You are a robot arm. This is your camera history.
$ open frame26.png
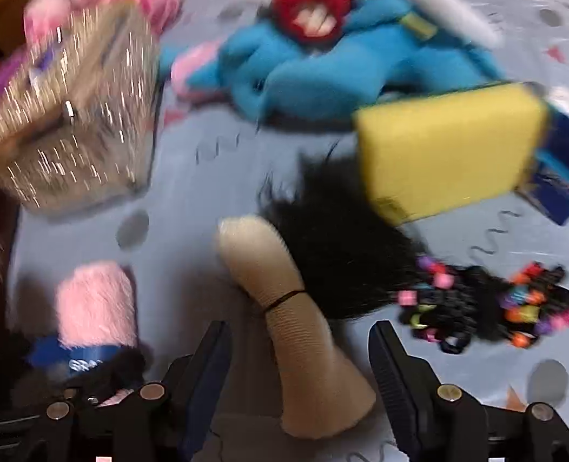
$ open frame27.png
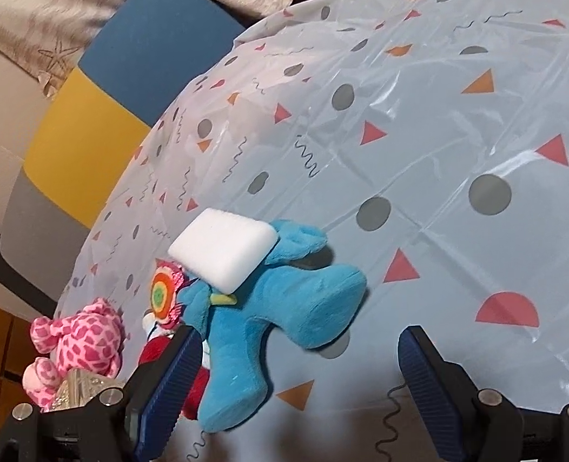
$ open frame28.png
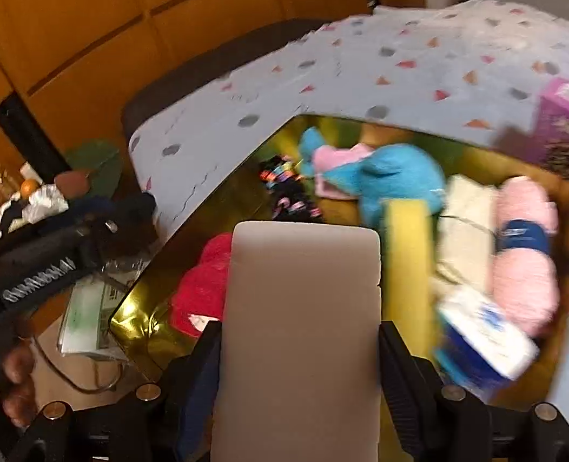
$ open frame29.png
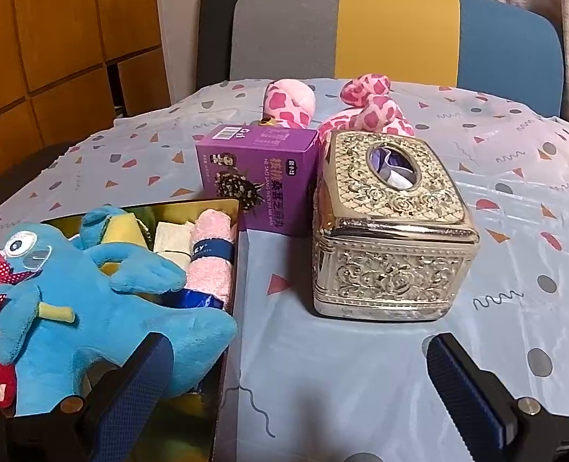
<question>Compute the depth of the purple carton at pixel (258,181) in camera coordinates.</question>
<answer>32.9 centimetres</answer>
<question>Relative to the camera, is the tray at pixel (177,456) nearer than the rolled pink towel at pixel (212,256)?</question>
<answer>Yep</answer>
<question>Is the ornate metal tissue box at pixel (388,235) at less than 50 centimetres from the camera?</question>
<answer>Yep</answer>
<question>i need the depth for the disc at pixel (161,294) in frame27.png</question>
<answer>27.6 centimetres</answer>
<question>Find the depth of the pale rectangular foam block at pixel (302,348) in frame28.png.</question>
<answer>10.5 centimetres</answer>
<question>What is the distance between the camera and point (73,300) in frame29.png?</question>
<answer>15.7 centimetres</answer>
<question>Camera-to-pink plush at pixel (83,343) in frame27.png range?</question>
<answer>36.8 centimetres</answer>
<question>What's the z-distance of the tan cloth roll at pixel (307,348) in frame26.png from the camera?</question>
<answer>12.6 centimetres</answer>
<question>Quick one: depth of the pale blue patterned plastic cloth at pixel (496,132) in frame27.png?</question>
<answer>20.3 centimetres</answer>
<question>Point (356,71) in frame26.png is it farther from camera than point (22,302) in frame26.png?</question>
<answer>Nope</answer>
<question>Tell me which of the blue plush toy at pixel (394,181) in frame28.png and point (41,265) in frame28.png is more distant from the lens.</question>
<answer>The blue plush toy at pixel (394,181) in frame28.png</answer>
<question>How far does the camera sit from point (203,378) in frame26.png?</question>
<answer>8.2 centimetres</answer>
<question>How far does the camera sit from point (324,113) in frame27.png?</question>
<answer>33.3 centimetres</answer>
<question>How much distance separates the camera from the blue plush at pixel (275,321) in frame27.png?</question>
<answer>22.2 centimetres</answer>
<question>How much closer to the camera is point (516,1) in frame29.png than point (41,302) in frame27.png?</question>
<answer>34.8 centimetres</answer>
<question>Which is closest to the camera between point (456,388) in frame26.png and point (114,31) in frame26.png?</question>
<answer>Point (456,388) in frame26.png</answer>
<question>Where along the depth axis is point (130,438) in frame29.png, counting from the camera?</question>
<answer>7.2 centimetres</answer>
